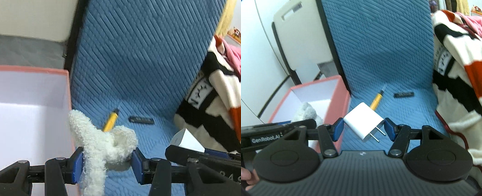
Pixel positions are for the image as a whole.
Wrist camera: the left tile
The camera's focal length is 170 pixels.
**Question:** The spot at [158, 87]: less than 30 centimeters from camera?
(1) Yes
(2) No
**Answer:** 2

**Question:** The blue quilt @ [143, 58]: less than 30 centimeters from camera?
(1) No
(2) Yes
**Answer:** 1

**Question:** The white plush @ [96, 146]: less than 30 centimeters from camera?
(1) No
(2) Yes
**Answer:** 2

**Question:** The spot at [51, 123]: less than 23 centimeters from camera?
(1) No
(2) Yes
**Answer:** 1

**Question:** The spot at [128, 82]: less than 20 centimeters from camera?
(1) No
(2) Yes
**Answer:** 1

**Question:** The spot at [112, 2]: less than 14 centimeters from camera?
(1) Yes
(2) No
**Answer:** 2

